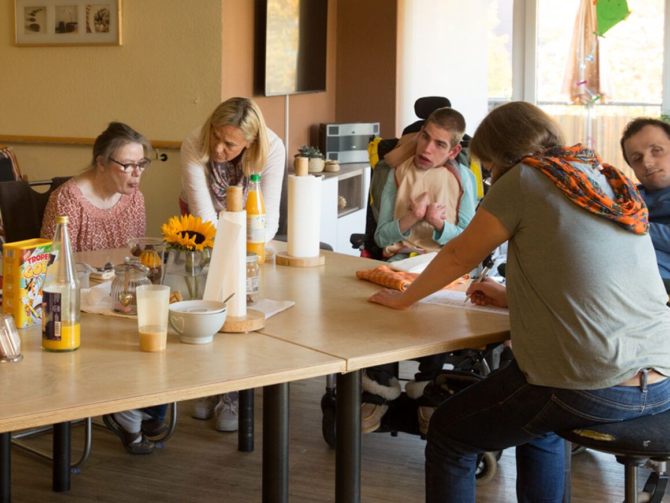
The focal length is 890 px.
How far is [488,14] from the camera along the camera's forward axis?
6.99 m

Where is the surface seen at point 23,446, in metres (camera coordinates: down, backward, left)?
(0.66, -3.01, 1.06)

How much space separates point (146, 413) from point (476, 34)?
445cm

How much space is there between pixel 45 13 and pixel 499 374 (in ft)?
12.2

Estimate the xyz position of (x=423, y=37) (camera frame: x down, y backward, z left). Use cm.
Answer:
(-154, -641, -64)

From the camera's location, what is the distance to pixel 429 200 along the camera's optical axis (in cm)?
350

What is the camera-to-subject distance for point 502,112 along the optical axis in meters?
2.05

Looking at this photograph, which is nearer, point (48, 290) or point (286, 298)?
point (48, 290)

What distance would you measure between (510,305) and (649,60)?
5369 millimetres

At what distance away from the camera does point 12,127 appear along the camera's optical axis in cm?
498

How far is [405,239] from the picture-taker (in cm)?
349

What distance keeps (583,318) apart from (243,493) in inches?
52.0

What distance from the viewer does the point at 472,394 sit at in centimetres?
203

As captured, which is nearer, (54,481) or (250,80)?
(54,481)

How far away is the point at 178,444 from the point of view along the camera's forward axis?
311 centimetres

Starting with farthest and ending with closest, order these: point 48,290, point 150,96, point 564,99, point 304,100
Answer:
point 564,99, point 304,100, point 150,96, point 48,290

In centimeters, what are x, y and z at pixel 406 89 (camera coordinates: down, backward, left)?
(-116, -639, -51)

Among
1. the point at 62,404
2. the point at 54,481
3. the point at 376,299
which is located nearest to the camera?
the point at 62,404

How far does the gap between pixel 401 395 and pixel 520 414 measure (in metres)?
0.95

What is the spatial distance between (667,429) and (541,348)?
0.32 metres

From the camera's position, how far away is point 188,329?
188 cm

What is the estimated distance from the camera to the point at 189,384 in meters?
1.62
